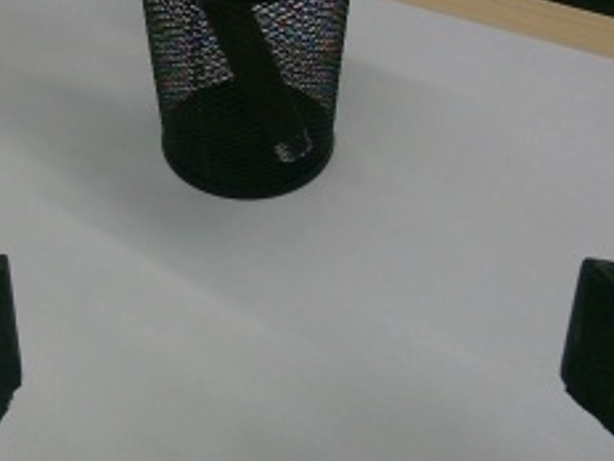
[request] How much farther off is point column 17, row 184 than point column 398, row 374?
[reply] 45 mm.
[request] Depth estimate for point column 220, row 54, please.
[reply] 202 mm.
[request] Order point column 83, row 184 and point column 242, row 422 by distance to the camera: which is closest?
[reply] Point column 242, row 422.
